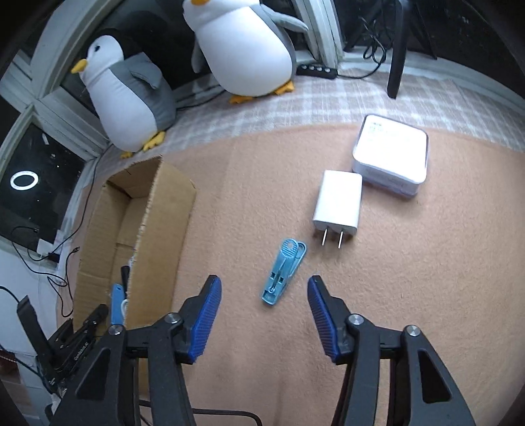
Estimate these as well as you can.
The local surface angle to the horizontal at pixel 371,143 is 1 deg.
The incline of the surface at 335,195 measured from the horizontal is 1 deg.
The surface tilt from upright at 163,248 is 7 deg.
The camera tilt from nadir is 32 deg.
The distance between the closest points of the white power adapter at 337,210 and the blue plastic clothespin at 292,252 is 15 mm.
